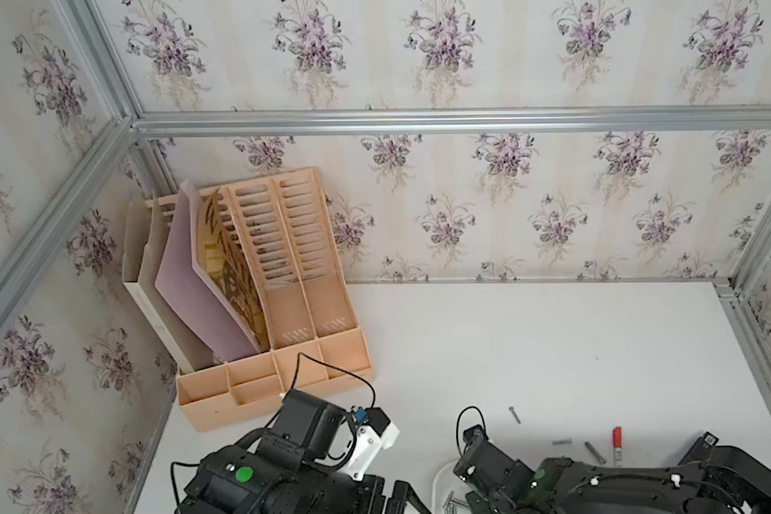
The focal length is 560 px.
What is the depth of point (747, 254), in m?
1.212
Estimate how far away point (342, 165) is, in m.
1.066
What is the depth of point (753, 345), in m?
1.160
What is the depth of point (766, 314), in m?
1.205
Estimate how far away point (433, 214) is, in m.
1.156
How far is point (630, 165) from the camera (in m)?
1.074
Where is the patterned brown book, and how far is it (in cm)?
(219, 236), 102.4 cm
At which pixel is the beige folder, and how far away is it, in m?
(143, 253), 0.844 m
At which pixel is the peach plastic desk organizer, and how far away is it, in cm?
(285, 228), 109.3 cm
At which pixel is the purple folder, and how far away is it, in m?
(183, 287), 0.857 m
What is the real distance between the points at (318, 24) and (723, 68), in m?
0.668
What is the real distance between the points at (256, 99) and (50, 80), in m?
0.292
